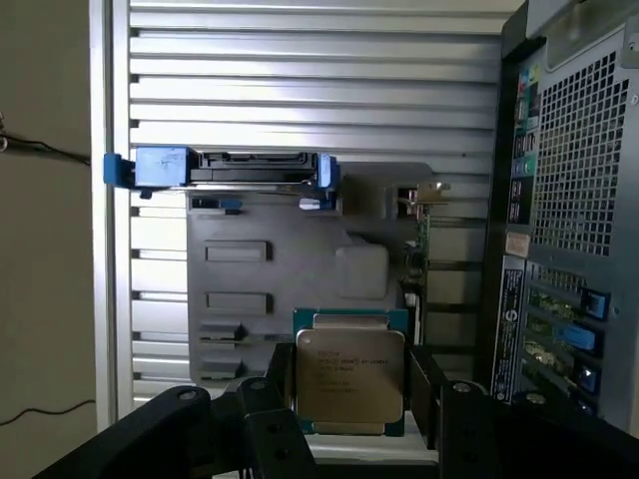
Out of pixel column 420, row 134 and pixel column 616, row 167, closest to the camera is pixel column 616, row 167.
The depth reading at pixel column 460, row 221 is 0.347 metres.
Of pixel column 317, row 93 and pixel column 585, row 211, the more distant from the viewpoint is pixel column 317, row 93.
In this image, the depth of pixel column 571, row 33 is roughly 0.246 metres.
